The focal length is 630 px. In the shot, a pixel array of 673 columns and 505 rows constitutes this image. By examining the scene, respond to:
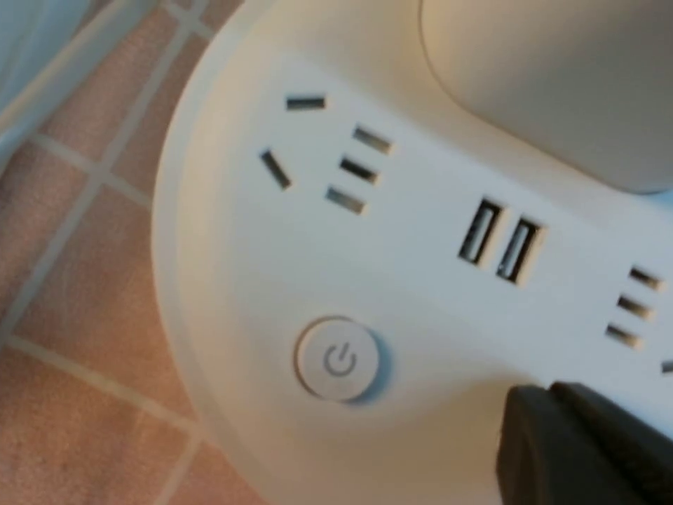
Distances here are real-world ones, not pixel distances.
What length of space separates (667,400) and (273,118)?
3.82 inches

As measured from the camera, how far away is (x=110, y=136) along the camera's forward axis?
0.443ft

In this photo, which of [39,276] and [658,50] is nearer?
[658,50]

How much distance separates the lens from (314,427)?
0.117 meters

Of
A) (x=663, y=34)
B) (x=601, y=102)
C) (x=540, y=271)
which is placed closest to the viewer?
(x=663, y=34)

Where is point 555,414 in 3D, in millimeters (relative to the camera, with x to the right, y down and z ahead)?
(35, 26, 105)

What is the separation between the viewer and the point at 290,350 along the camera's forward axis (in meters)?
0.116

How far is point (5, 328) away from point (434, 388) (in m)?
0.089

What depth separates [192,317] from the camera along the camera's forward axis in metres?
0.115

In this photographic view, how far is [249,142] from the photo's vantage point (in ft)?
0.378

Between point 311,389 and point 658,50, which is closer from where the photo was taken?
point 658,50

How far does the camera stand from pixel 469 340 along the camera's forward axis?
123mm

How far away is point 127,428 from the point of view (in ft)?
0.450

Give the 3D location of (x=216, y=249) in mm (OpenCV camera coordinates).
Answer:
(-22, -1, 114)

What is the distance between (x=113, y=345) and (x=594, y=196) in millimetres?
105

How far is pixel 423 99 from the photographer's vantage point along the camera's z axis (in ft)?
0.399

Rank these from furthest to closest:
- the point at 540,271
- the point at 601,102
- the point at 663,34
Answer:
the point at 540,271
the point at 601,102
the point at 663,34

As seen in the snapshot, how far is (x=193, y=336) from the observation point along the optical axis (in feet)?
0.377

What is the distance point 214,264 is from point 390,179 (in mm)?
36

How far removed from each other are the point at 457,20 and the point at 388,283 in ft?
0.155

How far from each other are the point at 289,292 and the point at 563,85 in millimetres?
57

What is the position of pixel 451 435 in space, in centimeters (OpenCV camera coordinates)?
(2.2, 3.5, 12.2)

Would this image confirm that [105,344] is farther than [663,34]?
Yes
